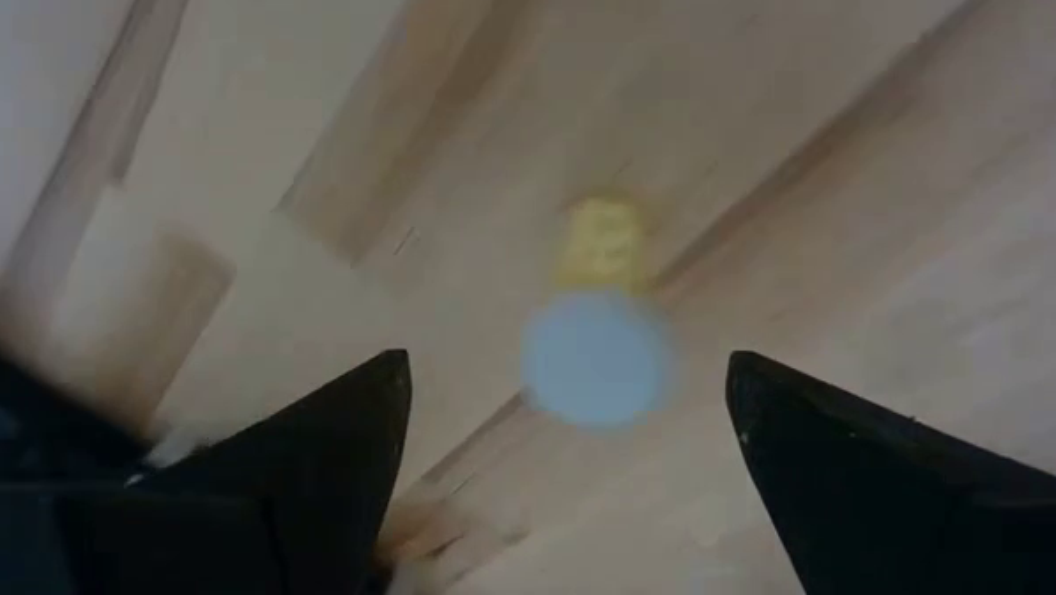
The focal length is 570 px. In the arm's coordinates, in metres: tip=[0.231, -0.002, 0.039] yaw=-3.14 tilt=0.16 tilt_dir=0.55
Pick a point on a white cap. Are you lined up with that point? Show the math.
White cap: pixel (600, 360)
Where the gripper would land: (576, 381)
Gap right in the picture ~ 0.004 m
Gap up in the picture ~ 0.009 m
Picture right, in the arm's axes = (cos(yaw), sin(yaw)) = (cos(-3.14), sin(-3.14)) = (-1.000, -0.002)
Picture up, in the arm's axes = (-sin(yaw), cos(yaw)) = (0.002, -1.000)
Move = gap right * picture right + gap up * picture up = 0.004 * (-1.000, -0.002) + 0.009 * (0.002, -1.000) = (-0.004, -0.009) m
Target = tip + move = (0.231, -0.002) + (-0.004, -0.009) = (0.227, -0.011) m
Length of the move = sqrt((-0.004)**2 + (-0.009)**2) = 0.010 m
Lined up (within 0.02 m)? 0.010 < 0.02, so yes
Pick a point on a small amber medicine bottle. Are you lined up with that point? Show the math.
Small amber medicine bottle: pixel (604, 250)
Where the gripper would land: (576, 381)
Gap right in the picture ~ 0.004 m
Gap up in the picture ~ 0.005 m
Picture right, in the arm's axes = (cos(yaw), sin(yaw)) = (cos(-3.14), sin(-3.14)) = (-1.000, -0.002)
Picture up, in the arm's axes = (-sin(yaw), cos(yaw)) = (0.002, -1.000)
Move = gap right * picture right + gap up * picture up = 0.004 * (-1.000, -0.002) + 0.005 * (0.002, -1.000) = (-0.004, -0.005) m
Target = tip + move = (0.231, -0.002) + (-0.004, -0.005) = (0.227, -0.007) m
Length of the move = sqrt((-0.004)**2 + (-0.005)**2) = 0.006 m
Lined up (within 0.02 m)? 0.006 < 0.02, so yes
